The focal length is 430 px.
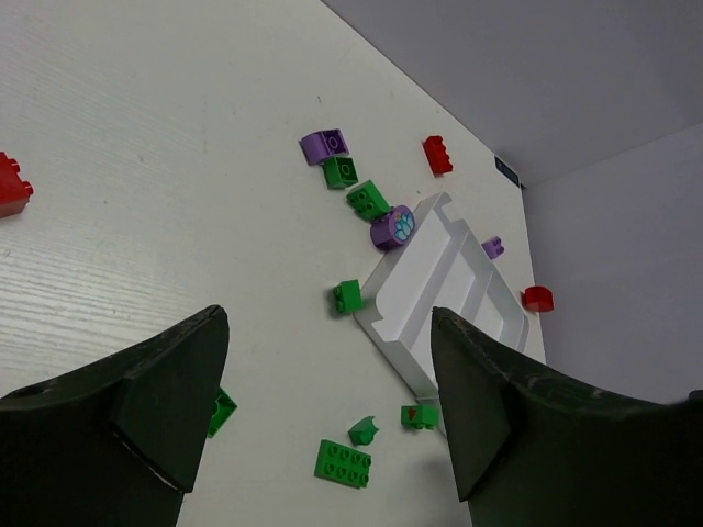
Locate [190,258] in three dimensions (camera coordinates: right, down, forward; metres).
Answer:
(-0.131, -0.008, 0.369)

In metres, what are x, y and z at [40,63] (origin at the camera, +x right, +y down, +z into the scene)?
(-0.228, -0.154, 0.321)

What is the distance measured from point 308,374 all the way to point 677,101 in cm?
81.1

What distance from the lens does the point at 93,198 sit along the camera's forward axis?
1.068 feet

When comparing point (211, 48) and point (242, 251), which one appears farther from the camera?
point (211, 48)

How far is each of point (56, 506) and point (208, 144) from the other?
385 millimetres

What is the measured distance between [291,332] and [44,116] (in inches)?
10.53

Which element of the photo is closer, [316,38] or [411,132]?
[316,38]

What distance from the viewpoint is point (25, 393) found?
74 mm

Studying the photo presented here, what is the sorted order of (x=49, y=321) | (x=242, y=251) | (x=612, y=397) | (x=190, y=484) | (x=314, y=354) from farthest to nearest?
(x=314, y=354) → (x=242, y=251) → (x=49, y=321) → (x=190, y=484) → (x=612, y=397)

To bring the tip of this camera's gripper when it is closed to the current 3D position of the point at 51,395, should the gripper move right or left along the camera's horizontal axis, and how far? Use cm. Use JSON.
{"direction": "left", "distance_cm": 4.4}

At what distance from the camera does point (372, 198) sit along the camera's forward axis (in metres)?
0.52

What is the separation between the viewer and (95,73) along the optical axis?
34.9cm

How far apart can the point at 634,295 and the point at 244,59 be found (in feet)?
2.58

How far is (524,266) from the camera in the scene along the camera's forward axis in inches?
34.24

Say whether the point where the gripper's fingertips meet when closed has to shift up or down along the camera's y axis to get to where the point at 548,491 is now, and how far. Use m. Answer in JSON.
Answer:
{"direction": "down", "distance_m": 0.018}

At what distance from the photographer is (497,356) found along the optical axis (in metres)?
0.10

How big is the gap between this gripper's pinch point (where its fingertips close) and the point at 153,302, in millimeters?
238

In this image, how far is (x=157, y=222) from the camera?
14.02 inches

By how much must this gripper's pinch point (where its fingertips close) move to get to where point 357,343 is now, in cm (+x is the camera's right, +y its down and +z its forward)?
(2.1, 6.8, 33.6)

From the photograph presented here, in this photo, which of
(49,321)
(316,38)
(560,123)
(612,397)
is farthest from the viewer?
(560,123)

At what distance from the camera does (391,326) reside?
52.8 centimetres

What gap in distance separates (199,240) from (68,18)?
205mm

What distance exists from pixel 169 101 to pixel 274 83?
14.0cm

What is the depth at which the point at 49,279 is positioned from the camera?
293 millimetres

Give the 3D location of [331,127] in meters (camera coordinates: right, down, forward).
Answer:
(-0.015, -0.176, 0.543)

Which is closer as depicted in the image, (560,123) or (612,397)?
(612,397)
